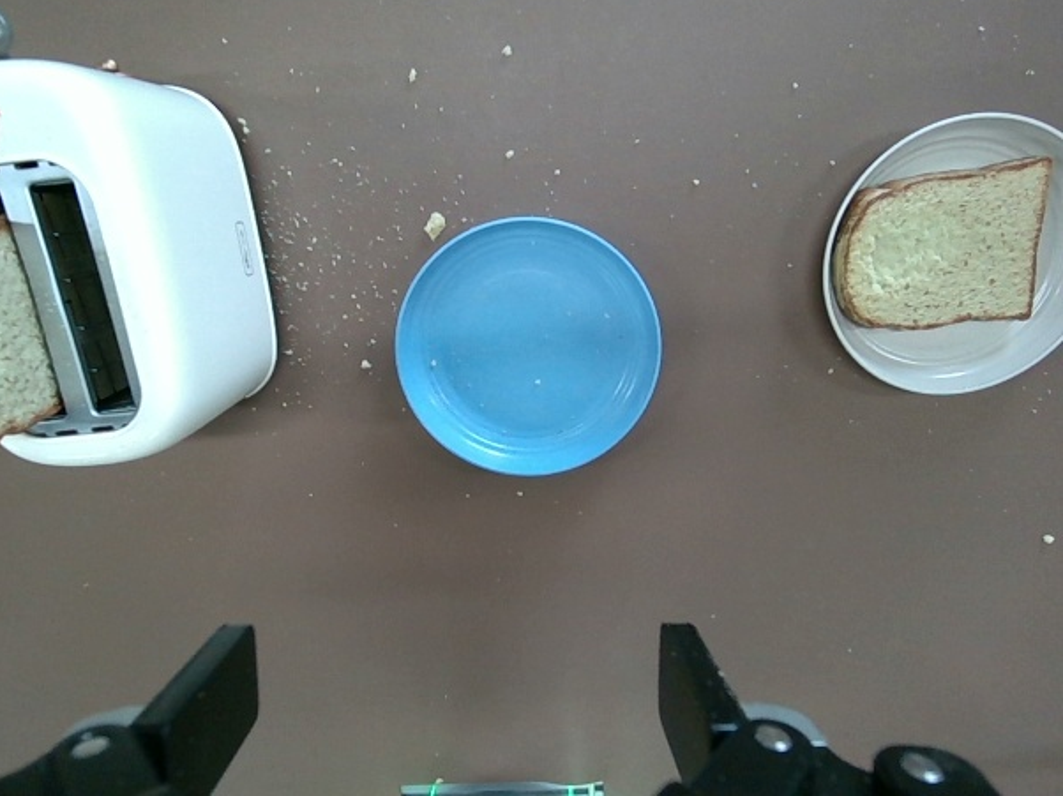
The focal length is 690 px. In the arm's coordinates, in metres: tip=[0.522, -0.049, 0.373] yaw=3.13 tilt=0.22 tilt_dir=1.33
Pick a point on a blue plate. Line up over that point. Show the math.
Blue plate: pixel (527, 336)
Going straight down, the gripper lands at: (513, 315)
Error right in the image ≈ 0.010 m
Error up in the image ≈ -0.017 m
Image right, in the arm's axes = (cos(yaw), sin(yaw)) = (cos(3.13), sin(3.13)) = (-1.000, 0.012)
Image up, in the arm's axes = (-sin(yaw), cos(yaw)) = (-0.012, -1.000)
Move = error right × image right + error up × image up = 0.010 × (-1.000, 0.012) + (-0.017) × (-0.012, -1.000) = (-0.010, 0.017) m
Target = tip + move = (0.522, -0.049) + (-0.010, 0.017) = (0.512, -0.032) m
Length of the move = √((-0.010)² + 0.017²) = 0.01972 m
Already lined up (within 0.02 m)? 0.01972 < 0.02, so yes
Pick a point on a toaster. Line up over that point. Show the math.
Toaster: pixel (115, 177)
Going straight down, the gripper lands at: (513, 315)
Error right in the image ≈ -0.201 m
Error up in the image ≈ 0.109 m
Image right, in the arm's axes = (cos(yaw), sin(yaw)) = (cos(3.13), sin(3.13)) = (-1.000, 0.012)
Image up, in the arm's axes = (-sin(yaw), cos(yaw)) = (-0.012, -1.000)
Move = error right × image right + error up × image up = -0.201 × (-1.000, 0.012) + 0.109 × (-0.012, -1.000) = (0.200, -0.111) m
Target = tip + move = (0.522, -0.049) + (0.200, -0.111) = (0.722, -0.160) m
Length of the move = √(0.200² + (-0.111)²) = 0.229 m
Already lined up (within 0.02 m)? 0.229 ≥ 0.02, so no
